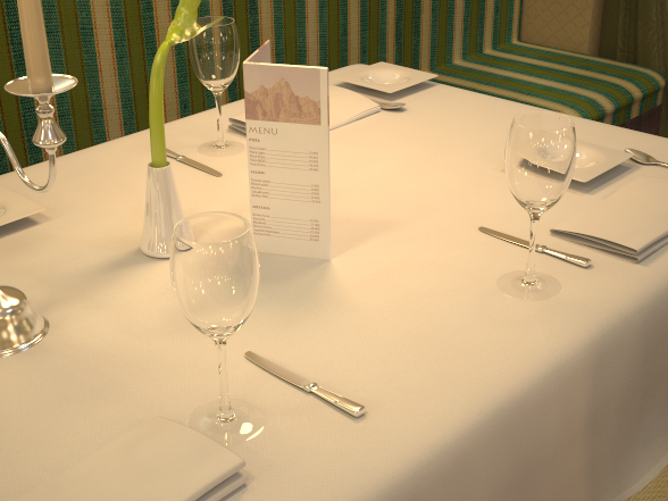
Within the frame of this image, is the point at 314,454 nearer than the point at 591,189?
Yes

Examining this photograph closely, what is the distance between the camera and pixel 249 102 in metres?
1.33

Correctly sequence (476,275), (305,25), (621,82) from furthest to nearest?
(621,82) > (305,25) > (476,275)

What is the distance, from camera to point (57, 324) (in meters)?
1.25

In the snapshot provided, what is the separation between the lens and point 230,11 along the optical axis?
2865 mm

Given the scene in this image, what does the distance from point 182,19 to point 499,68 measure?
246 cm

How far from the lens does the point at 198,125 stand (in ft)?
6.29

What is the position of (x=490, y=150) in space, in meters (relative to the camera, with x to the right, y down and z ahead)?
(0.28, -0.18, 1.78)

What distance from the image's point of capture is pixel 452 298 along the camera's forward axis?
4.27 ft

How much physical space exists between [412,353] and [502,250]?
31 centimetres

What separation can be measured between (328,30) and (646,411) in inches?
81.7

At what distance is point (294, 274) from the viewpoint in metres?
1.37

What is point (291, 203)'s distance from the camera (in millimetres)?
1383

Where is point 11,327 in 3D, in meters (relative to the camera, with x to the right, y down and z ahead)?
(-0.38, 0.09, 1.20)

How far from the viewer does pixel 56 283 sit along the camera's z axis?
1.35m

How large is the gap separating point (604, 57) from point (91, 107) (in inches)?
83.0

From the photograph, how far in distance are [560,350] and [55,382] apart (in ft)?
1.93

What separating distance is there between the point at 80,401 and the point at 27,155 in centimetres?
155

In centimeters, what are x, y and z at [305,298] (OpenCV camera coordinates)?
(-4, 6, 131)

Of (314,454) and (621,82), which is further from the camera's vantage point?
(621,82)

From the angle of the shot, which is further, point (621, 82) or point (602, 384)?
point (621, 82)

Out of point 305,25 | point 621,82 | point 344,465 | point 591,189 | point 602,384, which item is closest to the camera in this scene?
point 344,465

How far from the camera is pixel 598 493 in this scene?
130 cm
